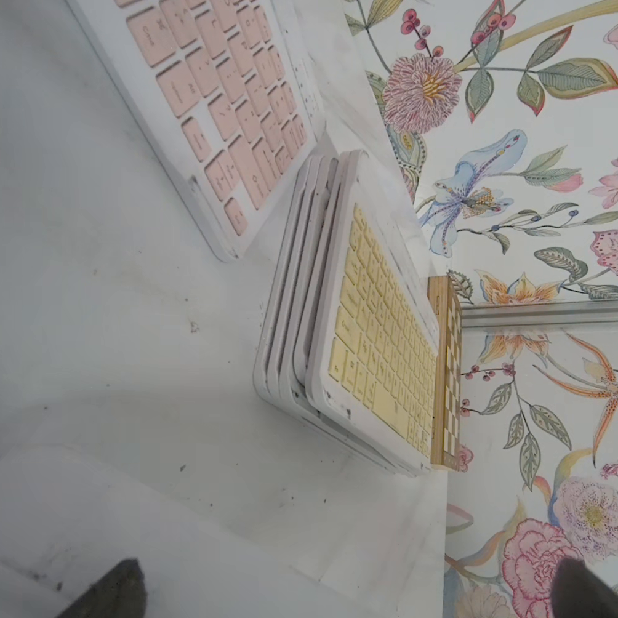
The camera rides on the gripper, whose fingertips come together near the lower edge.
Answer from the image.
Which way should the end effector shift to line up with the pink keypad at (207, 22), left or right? left
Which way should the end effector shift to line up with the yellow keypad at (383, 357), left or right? right
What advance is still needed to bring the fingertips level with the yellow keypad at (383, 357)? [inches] 7.1
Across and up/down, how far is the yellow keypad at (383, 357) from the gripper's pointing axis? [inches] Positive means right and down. (0.8, 1.6)
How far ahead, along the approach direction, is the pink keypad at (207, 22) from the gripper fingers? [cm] 15.1
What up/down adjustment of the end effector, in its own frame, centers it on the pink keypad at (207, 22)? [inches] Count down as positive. -4.9
